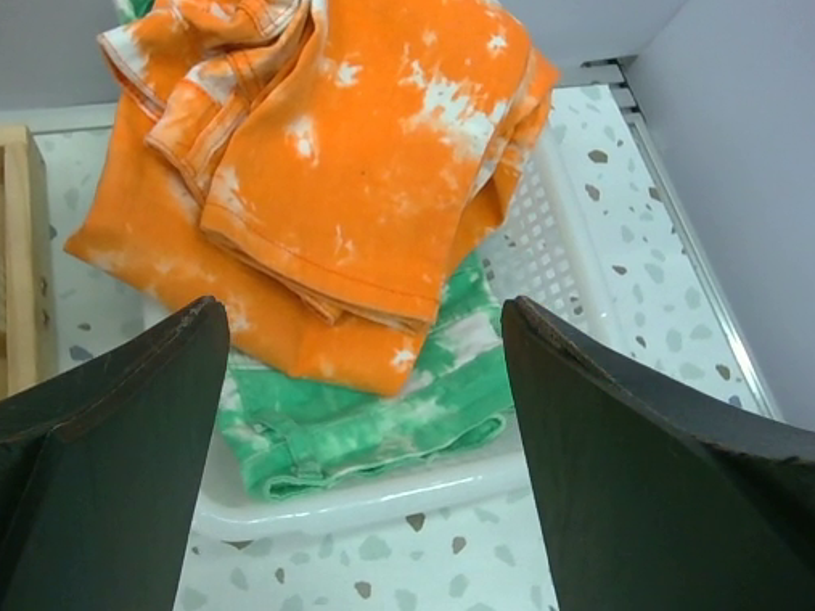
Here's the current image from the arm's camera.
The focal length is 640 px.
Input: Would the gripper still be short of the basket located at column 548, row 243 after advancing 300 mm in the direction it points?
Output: no
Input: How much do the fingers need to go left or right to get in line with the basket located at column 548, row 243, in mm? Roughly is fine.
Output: 120 mm right
